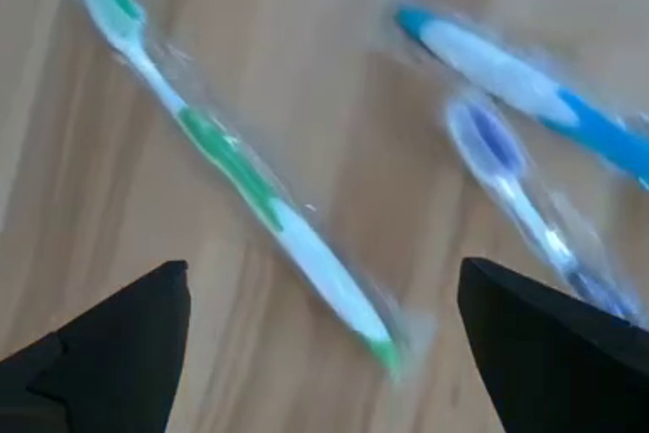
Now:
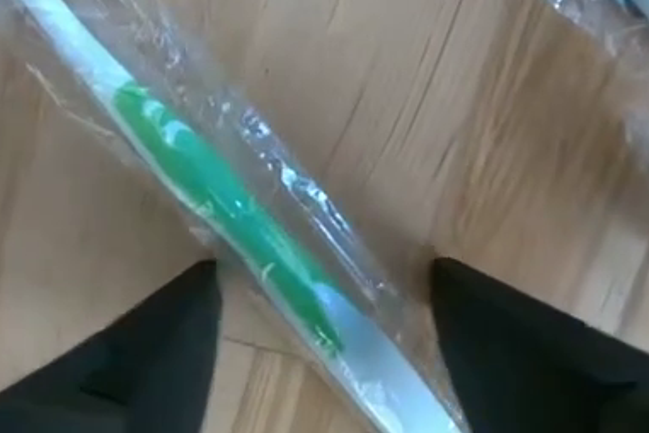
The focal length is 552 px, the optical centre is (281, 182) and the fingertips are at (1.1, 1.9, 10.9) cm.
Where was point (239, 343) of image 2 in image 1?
[236, 242]
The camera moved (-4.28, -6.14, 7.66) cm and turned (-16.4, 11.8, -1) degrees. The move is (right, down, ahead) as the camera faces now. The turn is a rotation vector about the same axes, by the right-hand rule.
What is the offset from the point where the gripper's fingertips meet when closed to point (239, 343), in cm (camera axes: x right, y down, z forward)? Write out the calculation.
Match in image 1: (236, 242)
Lens distortion: small
Corrected for the turn = (236, 242) rotated by (16.4, -11.8, 1) degrees = (116, 79)
Shift in y = 79 − 343 = -264 px
Pixels from centre = 79 − 182 = -103 px
Depth = (focal length × move down − pixels from centre × move ahead) ÷ shift = (552 × (-6.14) − (-103) × 7.66) ÷ (-264) = (-3389.28 − (-788.98)) ÷ (-264) = -2600.3 ÷ (-264) = 9.8 cm
Right of the camera = (x − centre x) × depth ÷ focal length = (239 − 281) × 9.8 ÷ 552 = -0.7 cm
Down from the camera = (y − centre y) × depth ÷ focal length = (343 − 182) × 9.8 ÷ 552 = 2.9 cm
Offset = (right, down, depth) − fingertips = (-0.7, 2.9, 9.8) − (1.1, 1.9, 10.9) = (-1.8, 1.0, -1.1) cm
If I closed now, would that point be between the fingertips? yes
